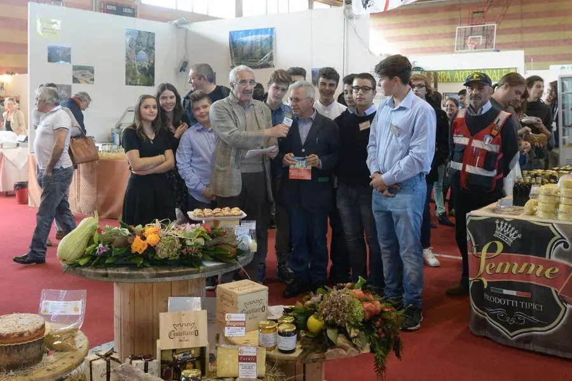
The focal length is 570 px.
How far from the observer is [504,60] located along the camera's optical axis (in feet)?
33.1

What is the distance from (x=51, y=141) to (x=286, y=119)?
239 centimetres

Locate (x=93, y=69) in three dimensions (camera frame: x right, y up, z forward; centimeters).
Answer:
(-283, 177, 838)

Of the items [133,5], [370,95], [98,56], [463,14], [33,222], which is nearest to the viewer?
[370,95]

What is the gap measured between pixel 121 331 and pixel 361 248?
183 centimetres

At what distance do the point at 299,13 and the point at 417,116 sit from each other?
5.39m

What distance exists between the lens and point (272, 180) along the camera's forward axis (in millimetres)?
4152

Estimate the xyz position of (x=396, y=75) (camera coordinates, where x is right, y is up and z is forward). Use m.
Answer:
(0.64, 0.67, 3.32)

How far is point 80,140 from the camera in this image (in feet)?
20.1

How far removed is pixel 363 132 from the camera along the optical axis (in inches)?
150

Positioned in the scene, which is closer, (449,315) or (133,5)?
(449,315)

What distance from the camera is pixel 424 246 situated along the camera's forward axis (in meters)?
4.97

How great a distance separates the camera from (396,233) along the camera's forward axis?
11.3ft

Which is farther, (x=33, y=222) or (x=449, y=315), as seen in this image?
(x=33, y=222)

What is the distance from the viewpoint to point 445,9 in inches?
650

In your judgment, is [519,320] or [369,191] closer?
[519,320]

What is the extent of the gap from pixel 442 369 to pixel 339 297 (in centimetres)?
95

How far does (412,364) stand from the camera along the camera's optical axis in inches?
116

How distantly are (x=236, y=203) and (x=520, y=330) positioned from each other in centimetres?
185

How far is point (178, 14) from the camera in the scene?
14.2 metres

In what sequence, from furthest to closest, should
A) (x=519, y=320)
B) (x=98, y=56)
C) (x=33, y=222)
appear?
(x=98, y=56) → (x=33, y=222) → (x=519, y=320)

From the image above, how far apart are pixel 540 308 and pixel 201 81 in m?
2.90

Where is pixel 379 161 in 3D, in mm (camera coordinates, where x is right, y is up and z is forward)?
(563, 173, 3455)
